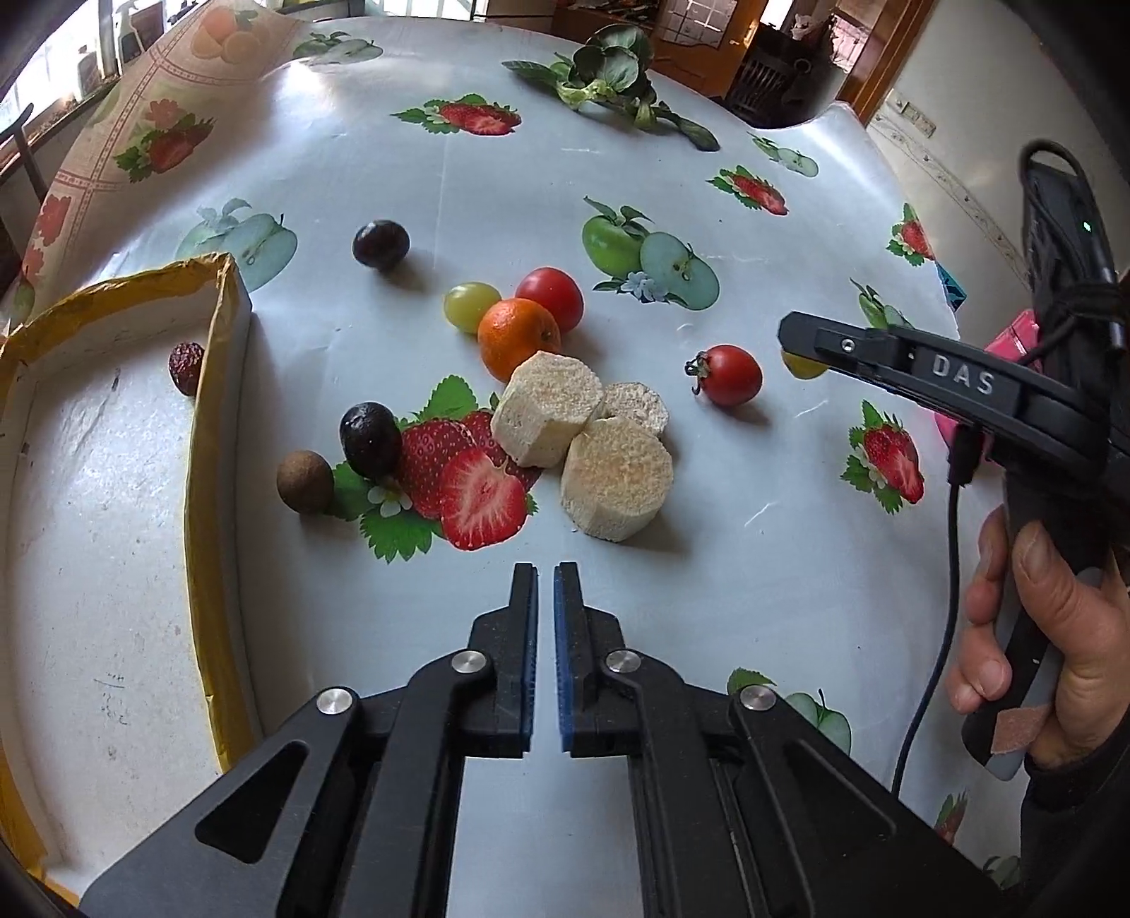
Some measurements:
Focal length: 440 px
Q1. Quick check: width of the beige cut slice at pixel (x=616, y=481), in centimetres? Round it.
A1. Best guess: 4 cm.

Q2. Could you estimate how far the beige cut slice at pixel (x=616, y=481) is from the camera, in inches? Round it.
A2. Its depth is about 6 in.

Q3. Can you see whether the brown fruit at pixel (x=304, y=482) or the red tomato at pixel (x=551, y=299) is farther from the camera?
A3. The red tomato lies farther out.

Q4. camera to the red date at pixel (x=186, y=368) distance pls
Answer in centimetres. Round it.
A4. Looks like 14 cm.

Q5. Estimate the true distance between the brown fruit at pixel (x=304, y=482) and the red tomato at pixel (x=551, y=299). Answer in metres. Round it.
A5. Looks like 0.13 m.

